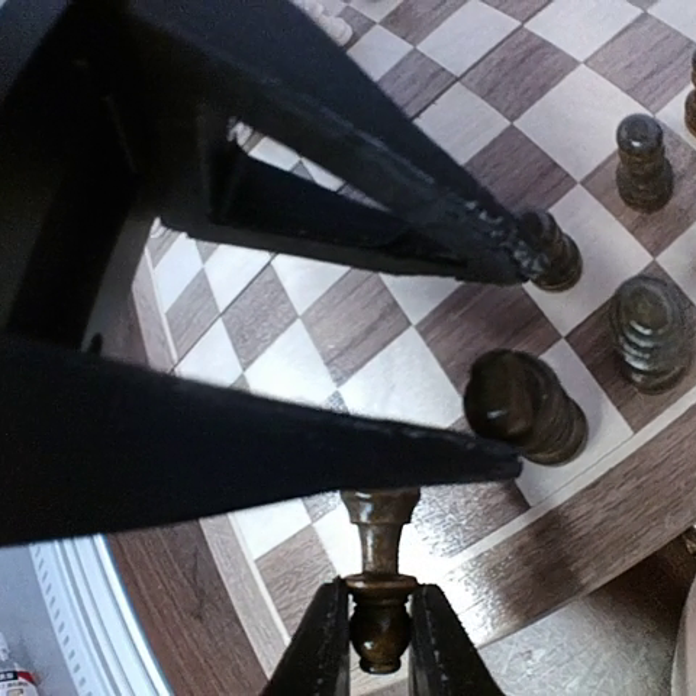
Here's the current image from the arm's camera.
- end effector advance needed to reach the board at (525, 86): 0.091 metres.
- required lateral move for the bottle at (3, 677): Left.
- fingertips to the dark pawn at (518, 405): Right 0.020 metres, then up 0.051 metres, then back 0.002 metres.
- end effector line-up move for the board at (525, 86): Right 0.045 metres, then up 0.106 metres.
